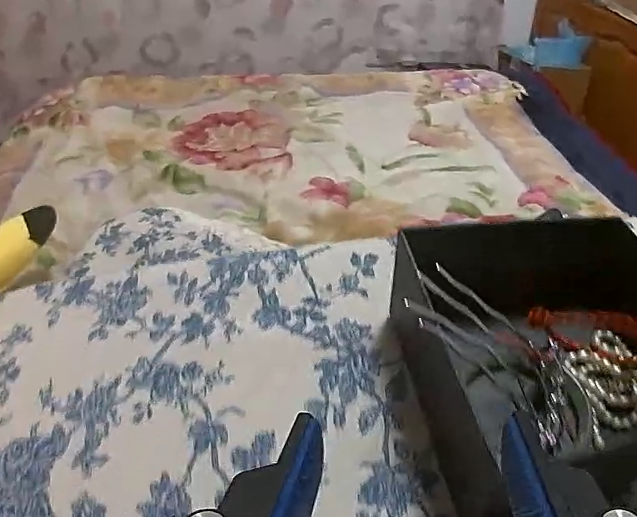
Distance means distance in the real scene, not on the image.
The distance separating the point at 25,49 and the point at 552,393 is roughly 2.17 m.
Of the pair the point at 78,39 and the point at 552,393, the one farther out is the point at 78,39.
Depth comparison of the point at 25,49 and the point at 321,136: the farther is the point at 25,49.
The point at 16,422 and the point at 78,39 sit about 1.96 m from each other.
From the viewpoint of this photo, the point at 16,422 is 0.22 m away.
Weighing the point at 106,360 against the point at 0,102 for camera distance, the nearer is the point at 106,360.
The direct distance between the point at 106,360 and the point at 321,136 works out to 0.89 m.
